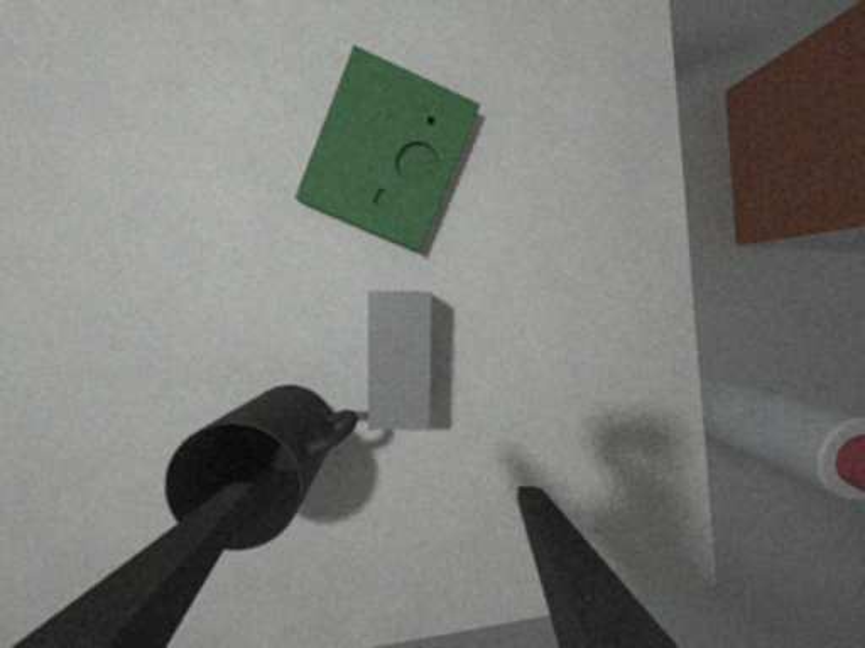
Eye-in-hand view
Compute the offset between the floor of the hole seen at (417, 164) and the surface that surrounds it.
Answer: Approximately 0.7 cm
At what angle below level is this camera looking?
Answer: Approximately 85°
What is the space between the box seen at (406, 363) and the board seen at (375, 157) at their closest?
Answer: Approximately 3.8 cm
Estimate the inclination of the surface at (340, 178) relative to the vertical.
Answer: Approximately 90°
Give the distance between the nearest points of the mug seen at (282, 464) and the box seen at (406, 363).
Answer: Approximately 0.9 cm
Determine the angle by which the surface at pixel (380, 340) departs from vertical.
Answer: Approximately 90°
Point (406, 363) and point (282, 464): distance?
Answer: Approximately 17.9 cm
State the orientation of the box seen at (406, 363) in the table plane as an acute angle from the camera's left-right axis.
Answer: Approximately 89°
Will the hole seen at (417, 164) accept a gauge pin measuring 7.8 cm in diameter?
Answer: No
